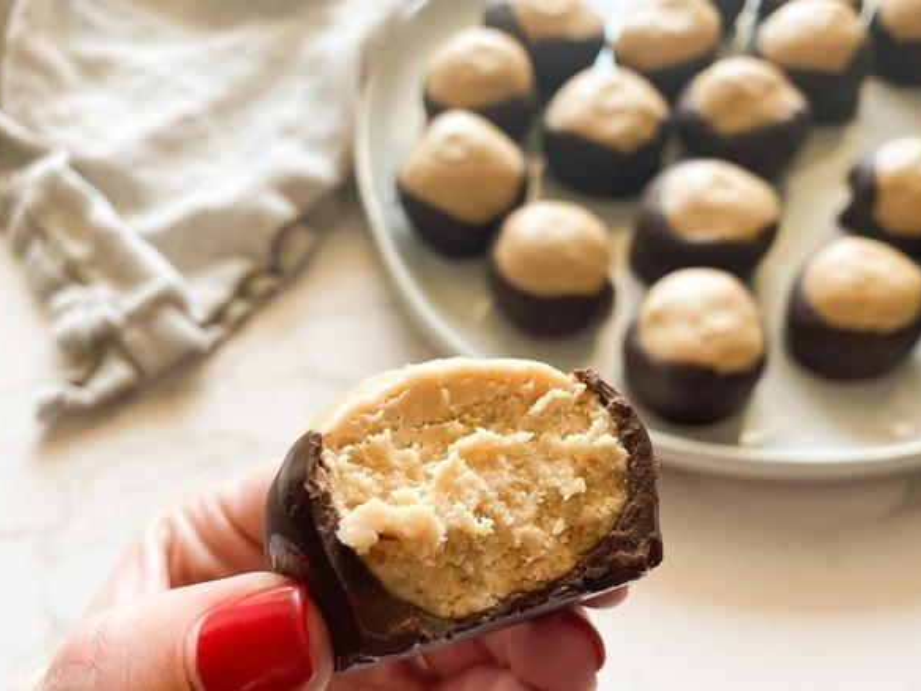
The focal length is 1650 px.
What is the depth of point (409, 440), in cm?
14.3
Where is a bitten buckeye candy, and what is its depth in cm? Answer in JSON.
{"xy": [461, 504], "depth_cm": 14.3}
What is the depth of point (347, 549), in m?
0.136
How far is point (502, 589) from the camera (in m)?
0.144
